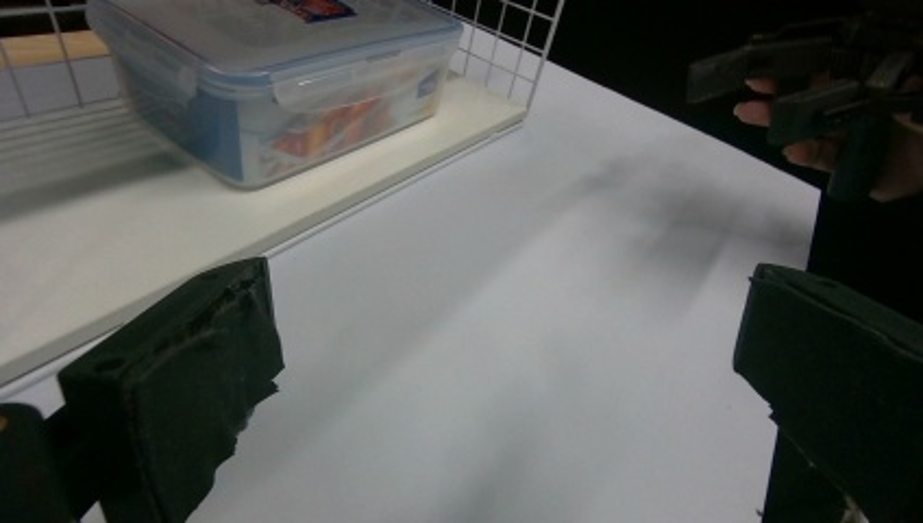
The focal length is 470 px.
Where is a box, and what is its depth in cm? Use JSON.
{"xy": [273, 81], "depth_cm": 22.1}
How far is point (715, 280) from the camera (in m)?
0.316
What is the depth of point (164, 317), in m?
0.065
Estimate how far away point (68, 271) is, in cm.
19.4
